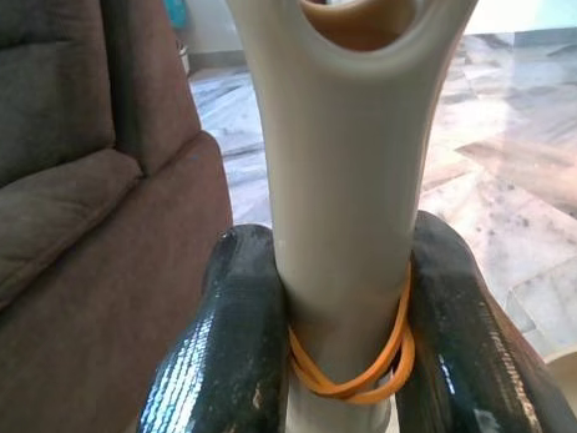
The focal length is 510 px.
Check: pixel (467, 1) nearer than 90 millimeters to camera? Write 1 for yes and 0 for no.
1

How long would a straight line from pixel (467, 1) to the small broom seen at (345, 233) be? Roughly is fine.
approximately 32 millimeters

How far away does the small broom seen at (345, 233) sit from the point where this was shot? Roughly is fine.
approximately 65 millimeters

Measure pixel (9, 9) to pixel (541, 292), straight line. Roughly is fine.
approximately 1110 millimeters

